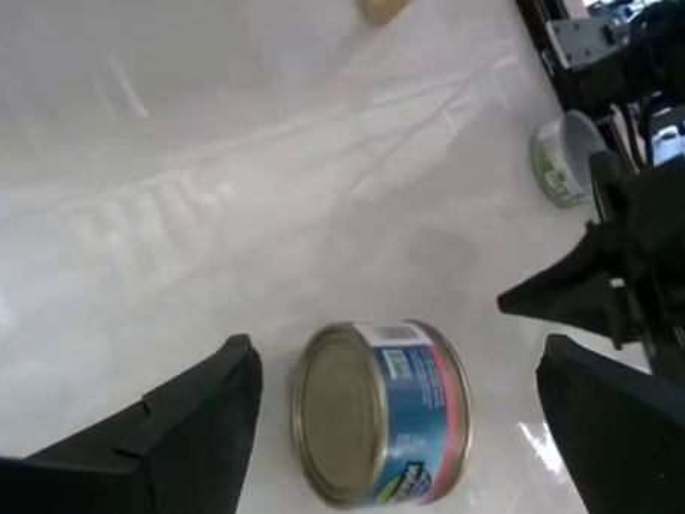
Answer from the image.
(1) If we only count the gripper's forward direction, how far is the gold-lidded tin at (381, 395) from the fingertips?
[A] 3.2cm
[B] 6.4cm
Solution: B
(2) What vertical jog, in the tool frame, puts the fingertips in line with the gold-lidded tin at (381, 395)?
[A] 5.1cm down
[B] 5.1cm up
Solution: A
